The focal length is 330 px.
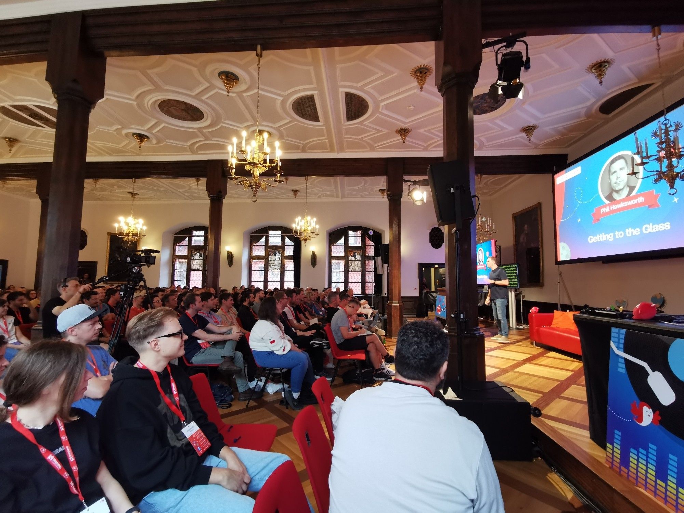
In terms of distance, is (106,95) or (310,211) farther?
(310,211)

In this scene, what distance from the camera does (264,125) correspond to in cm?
640

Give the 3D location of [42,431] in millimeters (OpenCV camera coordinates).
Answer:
(-940, 551, 1040)

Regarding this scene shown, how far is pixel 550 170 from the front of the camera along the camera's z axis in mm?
7443

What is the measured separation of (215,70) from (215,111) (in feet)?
4.17

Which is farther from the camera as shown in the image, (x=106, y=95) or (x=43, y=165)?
(x=43, y=165)

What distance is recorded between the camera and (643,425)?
5.93ft

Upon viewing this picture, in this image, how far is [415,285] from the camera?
11.6m

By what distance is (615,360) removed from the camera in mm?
2061

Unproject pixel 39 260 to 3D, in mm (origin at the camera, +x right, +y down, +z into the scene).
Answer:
(-8043, 118, 8786)

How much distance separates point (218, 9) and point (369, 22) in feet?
5.11

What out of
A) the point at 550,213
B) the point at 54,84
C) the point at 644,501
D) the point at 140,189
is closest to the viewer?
the point at 644,501

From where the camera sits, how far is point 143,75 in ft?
15.6

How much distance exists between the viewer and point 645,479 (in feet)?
5.75

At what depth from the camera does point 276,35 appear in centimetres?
336

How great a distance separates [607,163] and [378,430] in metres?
6.30

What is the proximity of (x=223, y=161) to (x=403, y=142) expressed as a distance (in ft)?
13.8

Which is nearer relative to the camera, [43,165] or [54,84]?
[54,84]

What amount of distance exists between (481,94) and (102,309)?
5.57 m

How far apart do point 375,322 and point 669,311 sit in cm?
440

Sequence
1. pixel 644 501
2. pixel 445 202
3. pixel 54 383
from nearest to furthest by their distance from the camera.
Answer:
pixel 54 383 → pixel 644 501 → pixel 445 202

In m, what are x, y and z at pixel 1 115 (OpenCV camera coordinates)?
(-6.33, -2.63, 6.15)

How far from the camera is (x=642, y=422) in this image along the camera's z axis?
182 centimetres
